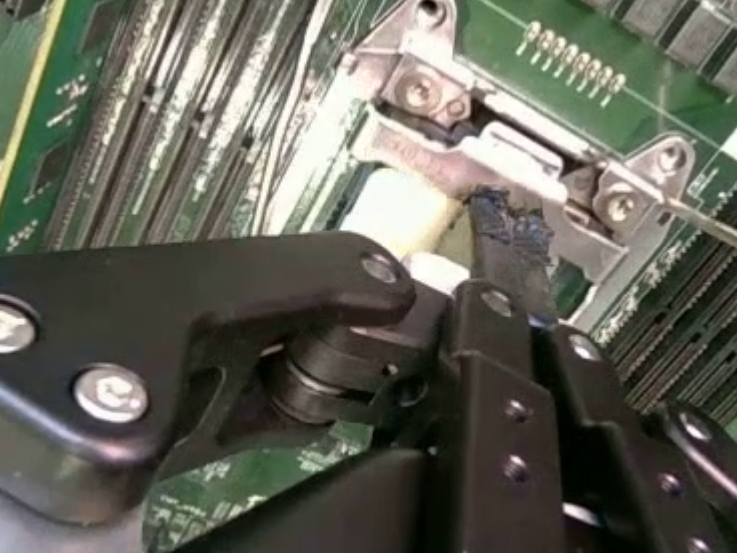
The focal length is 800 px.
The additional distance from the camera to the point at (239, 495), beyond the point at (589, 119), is 0.059 m.
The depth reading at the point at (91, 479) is 0.067 m.
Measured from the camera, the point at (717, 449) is 0.112 m away.
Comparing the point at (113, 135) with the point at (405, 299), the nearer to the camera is the point at (405, 299).
